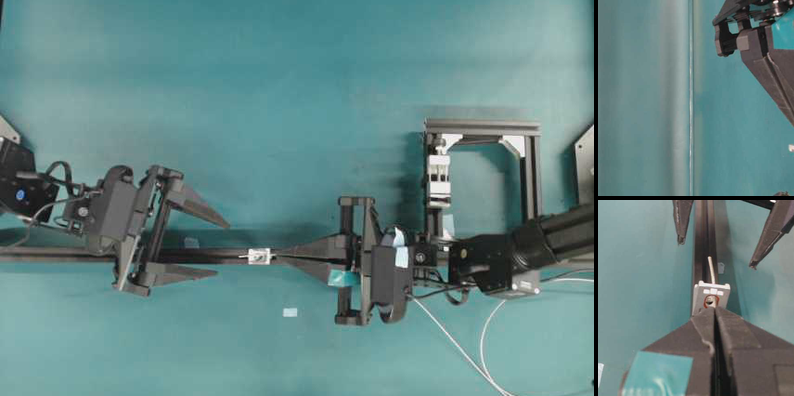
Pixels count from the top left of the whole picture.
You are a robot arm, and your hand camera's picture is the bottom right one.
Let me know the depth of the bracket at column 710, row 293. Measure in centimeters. That's 17.0 centimeters.
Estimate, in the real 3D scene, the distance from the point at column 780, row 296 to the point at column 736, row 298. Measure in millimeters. ~45 millimeters
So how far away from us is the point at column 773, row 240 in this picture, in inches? Approximately 8.2 inches.
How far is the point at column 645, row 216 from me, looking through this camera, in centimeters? I'd estimate 33.9 centimeters.
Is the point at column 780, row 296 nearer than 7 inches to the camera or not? no
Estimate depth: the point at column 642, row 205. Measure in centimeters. I'd estimate 35.8 centimeters.
